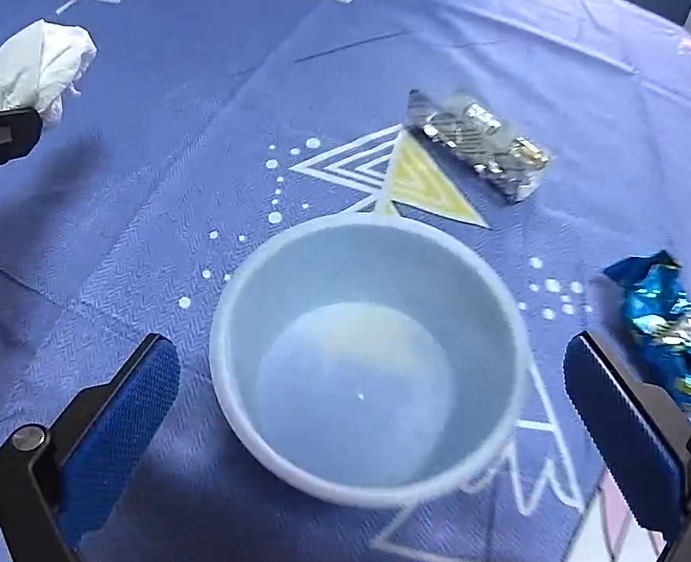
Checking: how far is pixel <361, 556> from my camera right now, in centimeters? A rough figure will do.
It's roughly 14 centimeters from the lens.

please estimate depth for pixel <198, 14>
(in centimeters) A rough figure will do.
Pixel <198, 14> sits about 30 centimeters away.

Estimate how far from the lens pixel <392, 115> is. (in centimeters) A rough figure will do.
Roughly 25 centimeters.

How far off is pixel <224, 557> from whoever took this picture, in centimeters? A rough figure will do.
Estimated at 13 centimeters.

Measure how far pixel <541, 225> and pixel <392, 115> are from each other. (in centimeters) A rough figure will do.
Best guess: 10 centimeters.

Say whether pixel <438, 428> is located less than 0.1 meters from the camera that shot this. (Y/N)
N

